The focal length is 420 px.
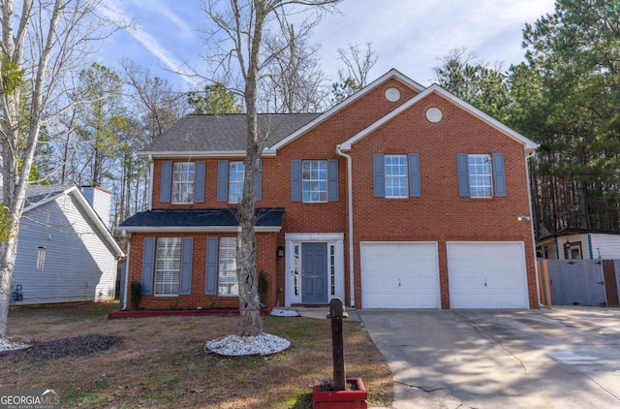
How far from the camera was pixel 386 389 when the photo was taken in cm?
565

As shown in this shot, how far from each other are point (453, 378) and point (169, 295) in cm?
916

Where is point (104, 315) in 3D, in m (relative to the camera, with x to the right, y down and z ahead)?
(-6.34, 3.42, 13.02)

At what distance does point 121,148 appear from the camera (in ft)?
78.6

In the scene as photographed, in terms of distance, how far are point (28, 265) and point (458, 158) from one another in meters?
16.4

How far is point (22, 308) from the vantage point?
51.6 feet

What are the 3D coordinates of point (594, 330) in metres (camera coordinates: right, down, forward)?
(6.31, 2.78, 9.37)

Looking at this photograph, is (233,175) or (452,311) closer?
(452,311)

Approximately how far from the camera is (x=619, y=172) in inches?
794

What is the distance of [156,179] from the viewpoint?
14.2 meters

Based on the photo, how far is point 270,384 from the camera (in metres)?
5.71

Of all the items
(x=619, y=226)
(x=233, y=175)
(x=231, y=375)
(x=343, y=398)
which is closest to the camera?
(x=343, y=398)

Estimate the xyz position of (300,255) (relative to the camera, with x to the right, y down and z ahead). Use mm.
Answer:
(-289, 1598, 13266)

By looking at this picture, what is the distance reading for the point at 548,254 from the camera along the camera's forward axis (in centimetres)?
1922

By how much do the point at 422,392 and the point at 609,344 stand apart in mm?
4816

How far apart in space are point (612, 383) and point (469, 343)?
8.46 ft

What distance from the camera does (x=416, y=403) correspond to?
5.28m

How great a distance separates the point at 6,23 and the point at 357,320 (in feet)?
33.4

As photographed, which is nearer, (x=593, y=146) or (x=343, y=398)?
(x=343, y=398)

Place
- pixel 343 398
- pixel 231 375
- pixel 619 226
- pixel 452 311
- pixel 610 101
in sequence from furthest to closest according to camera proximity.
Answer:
pixel 619 226
pixel 610 101
pixel 452 311
pixel 231 375
pixel 343 398

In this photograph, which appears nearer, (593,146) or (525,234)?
(525,234)

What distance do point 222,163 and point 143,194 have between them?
59.3 feet

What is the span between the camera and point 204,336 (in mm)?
8578
